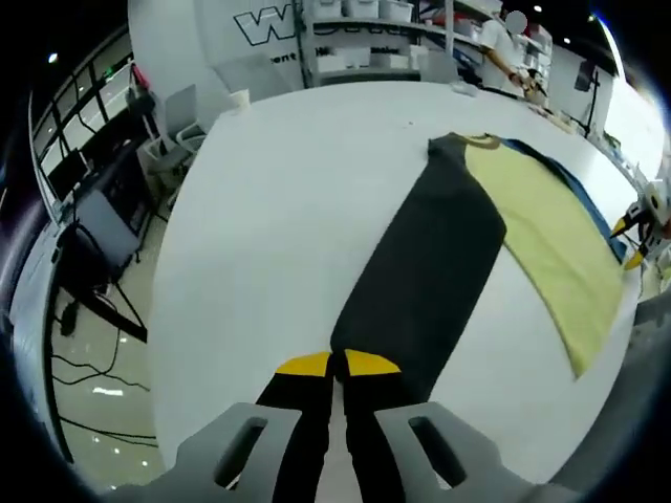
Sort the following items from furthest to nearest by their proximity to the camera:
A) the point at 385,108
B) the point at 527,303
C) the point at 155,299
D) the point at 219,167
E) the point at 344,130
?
the point at 385,108 > the point at 344,130 > the point at 219,167 > the point at 155,299 > the point at 527,303

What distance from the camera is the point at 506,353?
0.135m

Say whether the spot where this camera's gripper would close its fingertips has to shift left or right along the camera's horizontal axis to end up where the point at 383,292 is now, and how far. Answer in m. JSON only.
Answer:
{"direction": "right", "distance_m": 0.034}

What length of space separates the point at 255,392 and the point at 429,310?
0.483ft

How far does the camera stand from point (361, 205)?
0.253m

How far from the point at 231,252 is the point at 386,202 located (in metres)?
0.186

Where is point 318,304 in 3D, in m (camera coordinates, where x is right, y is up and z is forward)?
(-0.018, -0.045, 0.183)

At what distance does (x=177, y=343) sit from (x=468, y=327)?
0.268m

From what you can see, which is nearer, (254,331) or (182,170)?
(254,331)

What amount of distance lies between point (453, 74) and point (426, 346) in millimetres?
2540

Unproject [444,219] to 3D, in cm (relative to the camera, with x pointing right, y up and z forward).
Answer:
(10.5, 3.2, 20.6)

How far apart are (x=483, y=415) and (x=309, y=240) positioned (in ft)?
0.755

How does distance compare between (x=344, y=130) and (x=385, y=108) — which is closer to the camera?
(x=344, y=130)

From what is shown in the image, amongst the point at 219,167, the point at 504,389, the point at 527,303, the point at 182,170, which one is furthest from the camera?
the point at 182,170

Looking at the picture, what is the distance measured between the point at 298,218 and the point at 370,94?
621 millimetres

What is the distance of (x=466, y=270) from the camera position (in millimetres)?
173

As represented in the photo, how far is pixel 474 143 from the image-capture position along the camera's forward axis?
0.343 metres

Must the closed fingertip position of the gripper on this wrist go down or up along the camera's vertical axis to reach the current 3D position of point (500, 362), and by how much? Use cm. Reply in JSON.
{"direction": "down", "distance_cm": 4.1}

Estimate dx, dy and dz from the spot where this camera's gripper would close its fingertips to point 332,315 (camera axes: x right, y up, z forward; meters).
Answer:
(-0.003, -0.002, 0.052)

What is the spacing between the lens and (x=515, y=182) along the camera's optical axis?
26.7 centimetres

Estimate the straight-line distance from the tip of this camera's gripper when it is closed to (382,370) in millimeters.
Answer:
46

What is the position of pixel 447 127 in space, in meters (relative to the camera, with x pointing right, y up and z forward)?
(0.243, 0.281, 0.406)

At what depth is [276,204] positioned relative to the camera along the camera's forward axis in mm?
269

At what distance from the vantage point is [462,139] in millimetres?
345

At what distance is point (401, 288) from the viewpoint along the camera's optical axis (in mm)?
162

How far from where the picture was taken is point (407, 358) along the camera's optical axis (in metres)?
0.124

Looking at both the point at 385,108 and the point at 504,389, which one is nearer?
the point at 504,389
